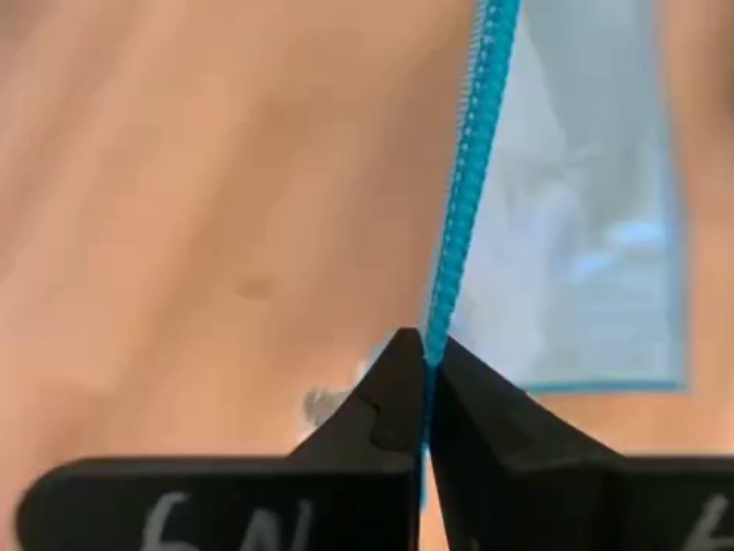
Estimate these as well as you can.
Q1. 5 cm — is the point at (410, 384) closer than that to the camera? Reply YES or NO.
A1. NO

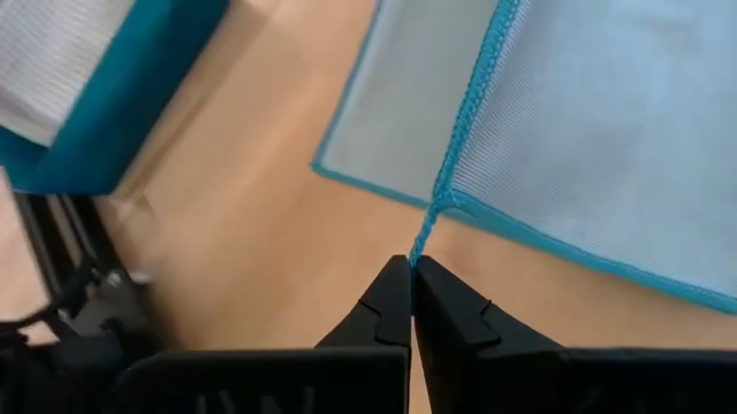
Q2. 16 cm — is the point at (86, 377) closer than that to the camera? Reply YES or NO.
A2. NO

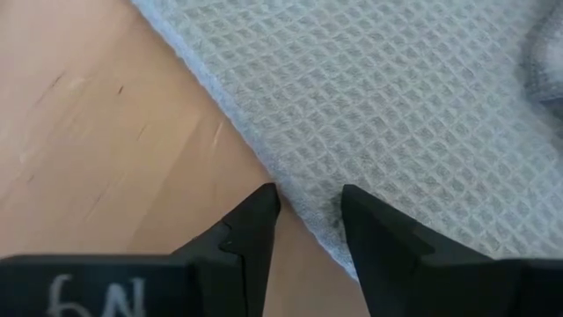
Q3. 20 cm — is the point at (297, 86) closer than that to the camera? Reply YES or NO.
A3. YES

